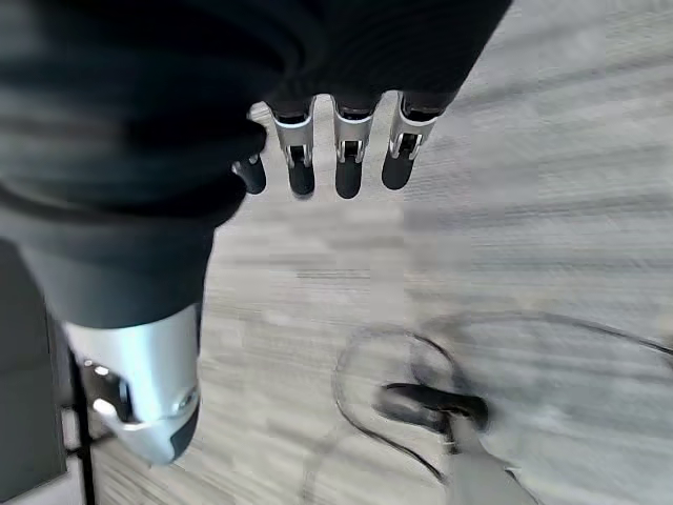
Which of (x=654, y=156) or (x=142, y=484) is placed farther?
(x=142, y=484)

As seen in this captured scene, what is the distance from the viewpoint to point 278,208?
0.808m

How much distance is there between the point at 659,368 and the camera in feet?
1.498

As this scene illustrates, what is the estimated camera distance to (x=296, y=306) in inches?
31.58

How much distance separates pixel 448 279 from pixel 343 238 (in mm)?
231

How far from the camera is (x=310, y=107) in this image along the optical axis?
0.139m

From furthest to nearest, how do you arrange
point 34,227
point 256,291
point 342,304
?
point 256,291 > point 342,304 > point 34,227

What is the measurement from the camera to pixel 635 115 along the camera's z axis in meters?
0.451

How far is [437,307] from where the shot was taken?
0.616 meters

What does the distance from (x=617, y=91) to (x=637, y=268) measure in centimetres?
25.1

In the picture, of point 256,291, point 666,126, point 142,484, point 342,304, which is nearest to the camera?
point 666,126

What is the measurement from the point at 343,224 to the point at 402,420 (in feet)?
1.340

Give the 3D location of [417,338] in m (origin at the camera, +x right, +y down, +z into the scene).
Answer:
(0.189, 0.135, 0.640)

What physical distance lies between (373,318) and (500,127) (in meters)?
0.406

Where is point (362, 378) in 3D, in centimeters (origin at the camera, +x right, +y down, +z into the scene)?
(9.1, 23.7, 71.5)

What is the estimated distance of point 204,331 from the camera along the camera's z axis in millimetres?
1007

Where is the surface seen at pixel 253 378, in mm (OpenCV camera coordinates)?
(-180, 300, 903)

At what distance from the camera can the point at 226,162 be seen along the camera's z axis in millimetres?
63

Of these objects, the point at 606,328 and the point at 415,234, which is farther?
the point at 415,234

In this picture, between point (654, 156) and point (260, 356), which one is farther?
point (260, 356)

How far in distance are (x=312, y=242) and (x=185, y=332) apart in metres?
0.685

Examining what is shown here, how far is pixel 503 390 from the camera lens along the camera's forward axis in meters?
0.568

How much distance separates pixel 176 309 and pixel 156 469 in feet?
4.912
